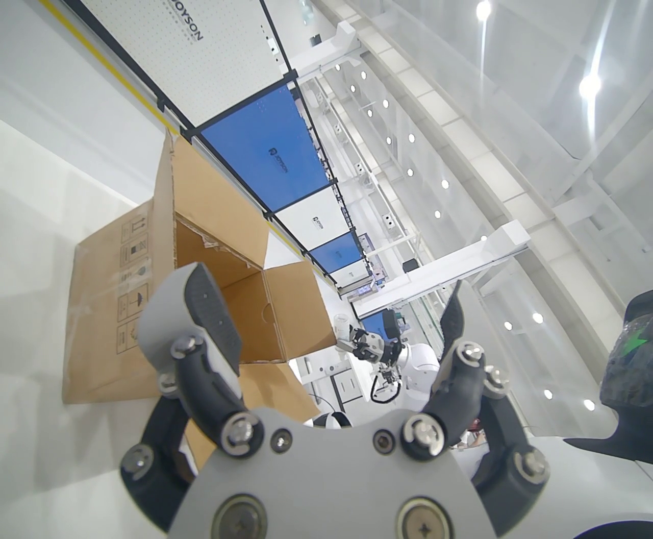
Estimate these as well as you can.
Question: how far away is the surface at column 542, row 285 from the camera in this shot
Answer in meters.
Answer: 4.97 m

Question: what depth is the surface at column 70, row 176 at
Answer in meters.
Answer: 0.39 m

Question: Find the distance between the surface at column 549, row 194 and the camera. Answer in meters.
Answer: 4.68 m

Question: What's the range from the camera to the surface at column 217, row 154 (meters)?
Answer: 2.49 m

